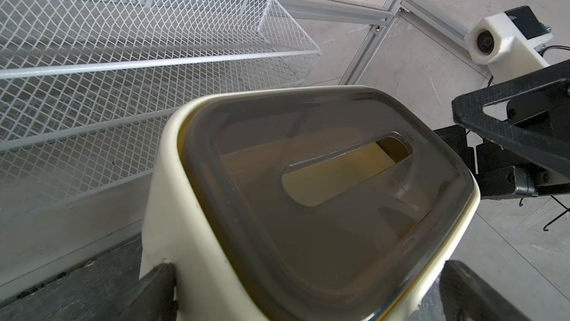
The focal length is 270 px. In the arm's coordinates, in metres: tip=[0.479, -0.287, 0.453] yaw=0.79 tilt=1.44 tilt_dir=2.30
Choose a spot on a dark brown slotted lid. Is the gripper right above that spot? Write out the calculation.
Dark brown slotted lid: at (280, 222)
Spot straight below the gripper: (311, 280)
Gap right in the picture ~ -0.015 m
Gap up in the picture ~ 0.014 m
Picture right, in the arm's axes = (cos(yaw), sin(yaw)) = (cos(0.79), sin(0.79)) = (0.704, 0.710)
Picture up, in the arm's axes = (-sin(yaw), cos(yaw)) = (-0.710, 0.704)
Move = gap right * picture right + gap up * picture up = -0.015 * (0.704, 0.710) + 0.014 * (-0.710, 0.704) = (-0.020, -0.001) m
Goal = tip + move = (0.479, -0.287) + (-0.020, -0.001) = (0.459, -0.288) m
Distance to move = sqrt((-0.020)**2 + (-0.001)**2) = 0.02002 m
Lined up (within 0.02 m)? 0.02002 >= 0.02, so no
